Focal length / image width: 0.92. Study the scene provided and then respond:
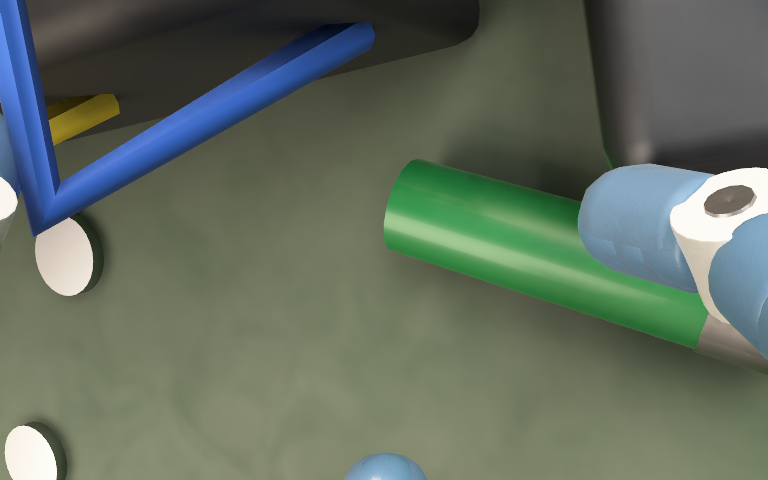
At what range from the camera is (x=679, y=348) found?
0.178m

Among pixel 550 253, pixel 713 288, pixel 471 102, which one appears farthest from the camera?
pixel 471 102

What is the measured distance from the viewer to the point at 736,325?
9.0 centimetres

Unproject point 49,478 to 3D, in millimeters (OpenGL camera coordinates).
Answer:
(-133, -95, -281)

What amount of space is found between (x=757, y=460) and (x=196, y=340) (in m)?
0.174

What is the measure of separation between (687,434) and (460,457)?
0.207 ft

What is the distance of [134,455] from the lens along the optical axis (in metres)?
0.266

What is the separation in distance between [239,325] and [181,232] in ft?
0.125

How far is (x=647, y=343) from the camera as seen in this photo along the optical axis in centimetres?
18.2

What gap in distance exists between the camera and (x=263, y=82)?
0.131 meters

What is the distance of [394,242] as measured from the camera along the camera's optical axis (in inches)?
7.21

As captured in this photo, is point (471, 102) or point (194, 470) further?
point (194, 470)

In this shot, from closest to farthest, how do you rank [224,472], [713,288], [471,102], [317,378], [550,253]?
[713,288] → [550,253] → [471,102] → [317,378] → [224,472]

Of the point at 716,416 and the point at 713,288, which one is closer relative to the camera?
the point at 713,288

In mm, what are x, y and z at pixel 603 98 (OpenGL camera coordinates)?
(41, 27, -134)

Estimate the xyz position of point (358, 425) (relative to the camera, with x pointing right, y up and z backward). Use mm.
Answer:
(-8, -58, -222)

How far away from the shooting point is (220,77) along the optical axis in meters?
0.180

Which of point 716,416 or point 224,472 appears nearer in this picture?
point 716,416

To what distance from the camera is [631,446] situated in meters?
0.186

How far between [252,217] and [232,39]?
9.3 centimetres

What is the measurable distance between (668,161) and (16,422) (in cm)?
27.7

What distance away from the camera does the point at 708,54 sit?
4.76 inches

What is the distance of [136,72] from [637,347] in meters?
0.140
